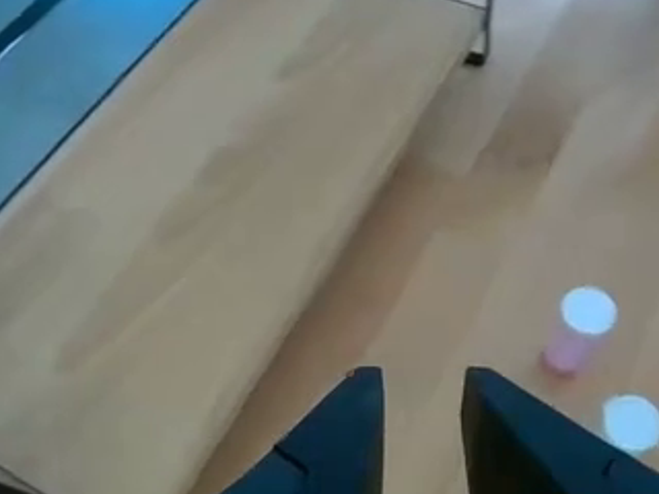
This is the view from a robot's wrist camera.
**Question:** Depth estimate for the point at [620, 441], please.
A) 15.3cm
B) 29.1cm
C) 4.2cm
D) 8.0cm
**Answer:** B)

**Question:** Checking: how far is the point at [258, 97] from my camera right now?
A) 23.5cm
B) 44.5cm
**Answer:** B)

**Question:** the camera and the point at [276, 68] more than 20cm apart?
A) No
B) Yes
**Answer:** B)

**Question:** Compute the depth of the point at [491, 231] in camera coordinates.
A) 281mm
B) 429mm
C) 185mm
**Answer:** B)

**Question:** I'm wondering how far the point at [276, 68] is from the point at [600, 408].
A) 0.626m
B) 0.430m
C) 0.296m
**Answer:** C)

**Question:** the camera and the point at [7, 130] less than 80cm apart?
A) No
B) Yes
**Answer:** A)

